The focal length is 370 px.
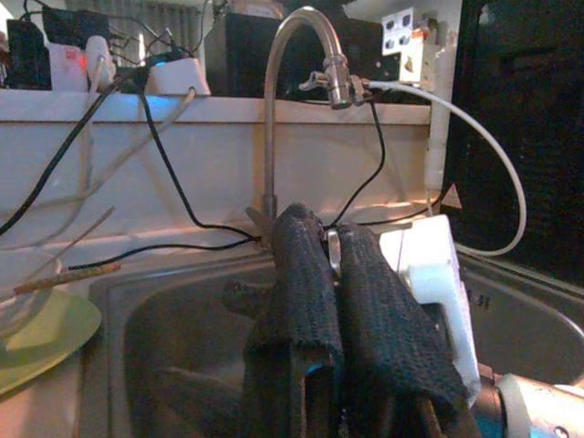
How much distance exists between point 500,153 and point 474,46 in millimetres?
191

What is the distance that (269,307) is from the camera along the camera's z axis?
6.7cm

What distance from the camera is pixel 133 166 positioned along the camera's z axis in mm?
496

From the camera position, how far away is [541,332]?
17.51 inches

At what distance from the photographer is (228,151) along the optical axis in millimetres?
560

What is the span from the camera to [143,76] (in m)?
0.474

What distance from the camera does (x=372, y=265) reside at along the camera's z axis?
7.6 cm

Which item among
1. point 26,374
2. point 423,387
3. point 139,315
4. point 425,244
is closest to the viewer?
point 423,387

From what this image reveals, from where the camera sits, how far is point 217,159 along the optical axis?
55.6cm

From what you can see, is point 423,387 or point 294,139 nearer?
point 423,387

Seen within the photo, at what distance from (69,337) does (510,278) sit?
54.9 centimetres

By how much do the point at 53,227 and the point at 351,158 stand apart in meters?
0.489

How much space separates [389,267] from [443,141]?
57.5 centimetres

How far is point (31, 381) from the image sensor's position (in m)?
0.295

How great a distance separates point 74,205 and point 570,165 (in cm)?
64.4

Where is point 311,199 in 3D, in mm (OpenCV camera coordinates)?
(39, -47, 663)

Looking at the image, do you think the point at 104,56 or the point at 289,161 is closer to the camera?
the point at 104,56

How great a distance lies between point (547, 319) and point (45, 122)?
658 mm

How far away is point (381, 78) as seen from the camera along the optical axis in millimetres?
626

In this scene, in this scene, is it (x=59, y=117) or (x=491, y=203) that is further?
(x=491, y=203)

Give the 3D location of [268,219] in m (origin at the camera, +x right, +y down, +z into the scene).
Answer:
(-0.031, -0.009, 0.536)

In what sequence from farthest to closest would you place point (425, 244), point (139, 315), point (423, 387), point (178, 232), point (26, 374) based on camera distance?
point (178, 232), point (139, 315), point (26, 374), point (425, 244), point (423, 387)

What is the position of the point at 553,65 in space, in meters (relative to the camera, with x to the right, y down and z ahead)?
(0.335, -0.205, 0.449)
